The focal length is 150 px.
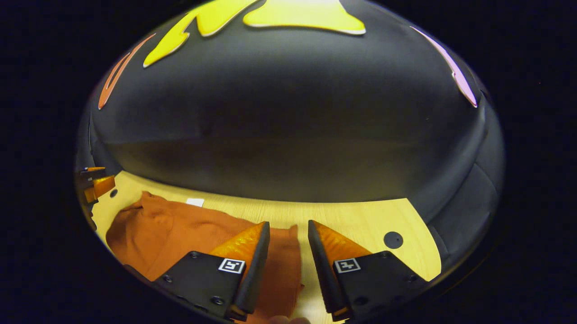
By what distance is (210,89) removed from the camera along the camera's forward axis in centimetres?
14.3

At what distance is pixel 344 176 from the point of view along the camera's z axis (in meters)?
0.252

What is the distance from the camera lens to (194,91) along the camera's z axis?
0.462ft

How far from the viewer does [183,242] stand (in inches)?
7.12

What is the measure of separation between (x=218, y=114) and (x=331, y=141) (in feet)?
0.545

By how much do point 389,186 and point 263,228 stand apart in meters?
0.300

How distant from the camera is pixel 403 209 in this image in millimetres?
286

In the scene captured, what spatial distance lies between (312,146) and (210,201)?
0.265 meters

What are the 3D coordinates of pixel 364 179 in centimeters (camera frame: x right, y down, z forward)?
(15.2, 3.0, 25.9)

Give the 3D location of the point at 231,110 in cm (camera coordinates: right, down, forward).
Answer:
(-7.7, -8.4, 16.5)

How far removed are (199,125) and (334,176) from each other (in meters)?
0.249

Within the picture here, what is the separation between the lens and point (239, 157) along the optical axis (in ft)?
0.735

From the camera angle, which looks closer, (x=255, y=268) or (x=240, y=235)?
(x=255, y=268)

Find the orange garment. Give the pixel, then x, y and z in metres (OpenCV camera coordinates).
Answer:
(180,225), at (-0.228, 0.141, 0.213)

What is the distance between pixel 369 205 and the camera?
0.311 m

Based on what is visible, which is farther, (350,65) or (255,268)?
(350,65)

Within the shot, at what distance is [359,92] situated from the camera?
0.478 ft
